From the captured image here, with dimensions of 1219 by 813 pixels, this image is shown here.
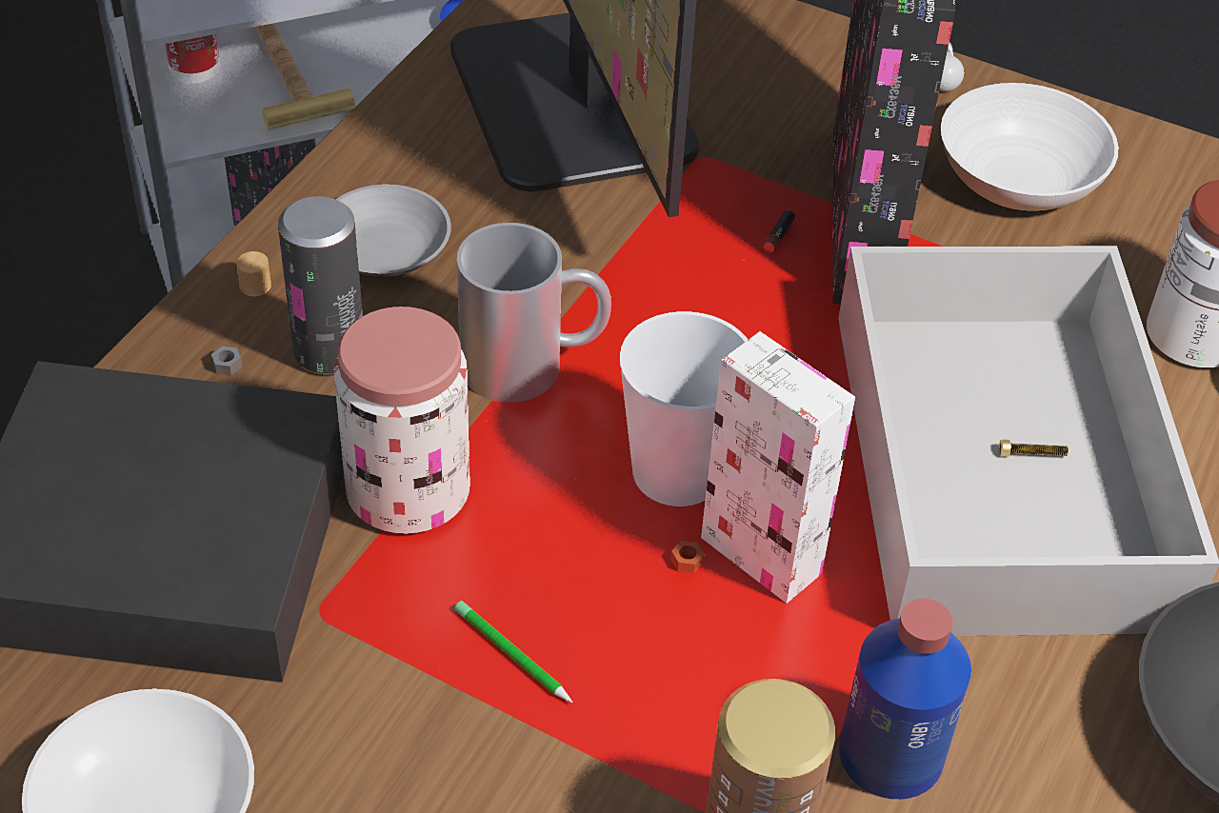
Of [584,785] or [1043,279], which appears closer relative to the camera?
[584,785]

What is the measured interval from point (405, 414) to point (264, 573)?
5.30 inches

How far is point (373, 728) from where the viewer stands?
1.209m

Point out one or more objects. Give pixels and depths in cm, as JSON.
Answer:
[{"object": "bottle", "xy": [905, 703], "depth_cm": 111.5}, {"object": "bolt", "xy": [1030, 448], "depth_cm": 137.4}]

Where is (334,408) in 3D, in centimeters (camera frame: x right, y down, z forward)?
(-18.9, 0.2, 131.7)

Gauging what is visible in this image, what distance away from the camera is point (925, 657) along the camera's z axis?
3.638 ft

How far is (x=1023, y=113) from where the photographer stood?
1618mm

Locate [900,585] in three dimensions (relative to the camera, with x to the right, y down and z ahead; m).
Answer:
(0.189, 0.117, 1.247)

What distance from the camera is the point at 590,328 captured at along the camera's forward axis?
140.3cm

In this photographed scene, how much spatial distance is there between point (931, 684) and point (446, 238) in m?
0.569

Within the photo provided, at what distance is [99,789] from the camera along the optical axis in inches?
45.96

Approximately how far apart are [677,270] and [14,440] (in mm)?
518

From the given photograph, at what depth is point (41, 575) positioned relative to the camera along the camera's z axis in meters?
1.211

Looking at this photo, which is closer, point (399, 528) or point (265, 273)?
point (399, 528)

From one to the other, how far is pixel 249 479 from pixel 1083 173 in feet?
2.433

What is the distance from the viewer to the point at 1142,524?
1.342 m

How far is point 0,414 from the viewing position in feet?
8.206

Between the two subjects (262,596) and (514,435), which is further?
(514,435)
